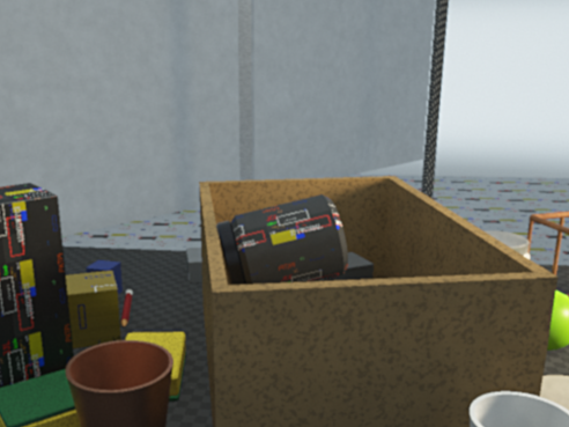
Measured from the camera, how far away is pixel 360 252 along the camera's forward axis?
854 millimetres

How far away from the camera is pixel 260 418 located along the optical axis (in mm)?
476

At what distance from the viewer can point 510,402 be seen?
443mm

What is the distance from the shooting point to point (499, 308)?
0.48 metres

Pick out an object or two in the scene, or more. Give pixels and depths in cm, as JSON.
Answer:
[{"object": "jar", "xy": [285, 243], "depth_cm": 56.7}, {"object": "sponge", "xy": [35, 413], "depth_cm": 52.3}, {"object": "box", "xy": [17, 281], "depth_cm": 56.1}]

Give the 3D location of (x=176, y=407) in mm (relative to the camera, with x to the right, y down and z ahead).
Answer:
(-106, 191, 598)

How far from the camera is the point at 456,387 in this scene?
49.5 centimetres

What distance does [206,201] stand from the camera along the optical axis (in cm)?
70.1

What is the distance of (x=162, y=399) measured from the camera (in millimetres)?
492

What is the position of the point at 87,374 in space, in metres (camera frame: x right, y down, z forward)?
(-0.170, 0.139, 0.522)

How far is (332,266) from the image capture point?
0.58 meters
